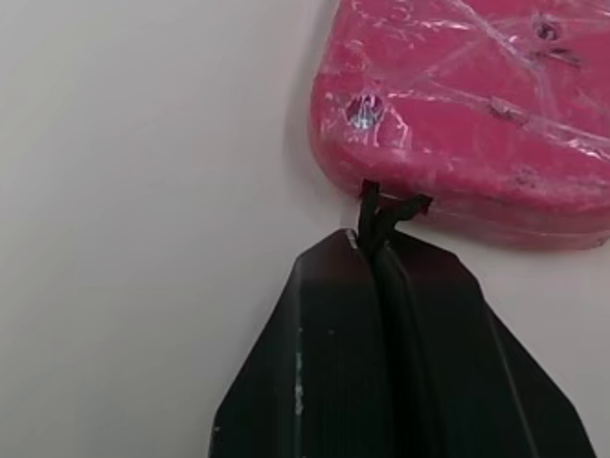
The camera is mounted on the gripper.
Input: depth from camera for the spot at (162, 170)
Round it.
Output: Approximately 4 inches.
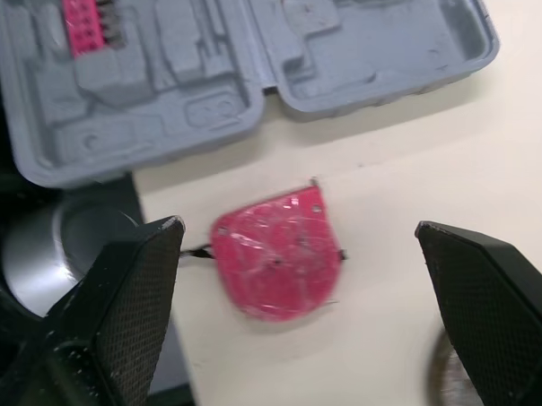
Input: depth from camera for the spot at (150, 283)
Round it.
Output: Approximately 3 inches.
